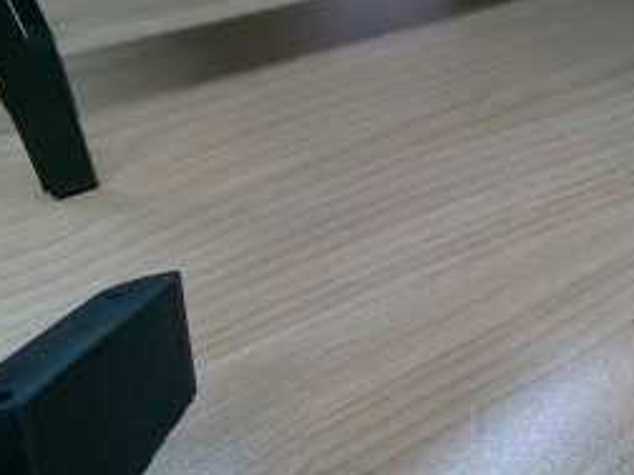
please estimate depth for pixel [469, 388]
About 161 mm.
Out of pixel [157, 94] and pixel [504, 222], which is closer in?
Pixel [504, 222].
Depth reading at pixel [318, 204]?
About 246 mm.
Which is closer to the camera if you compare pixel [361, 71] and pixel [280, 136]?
Pixel [280, 136].
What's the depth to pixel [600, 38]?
About 342 mm.
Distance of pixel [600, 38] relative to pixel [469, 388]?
About 291 mm.
